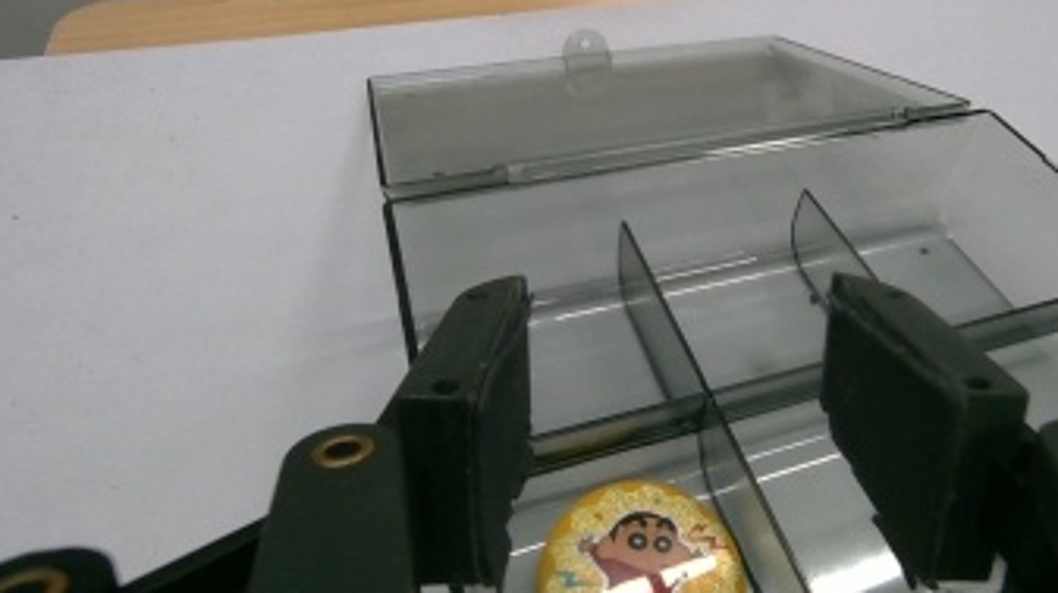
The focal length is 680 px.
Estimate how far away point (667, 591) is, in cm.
14.2
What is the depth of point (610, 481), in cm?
16.1
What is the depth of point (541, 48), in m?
0.30
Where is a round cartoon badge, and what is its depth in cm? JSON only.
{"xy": [645, 585], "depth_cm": 14.2}
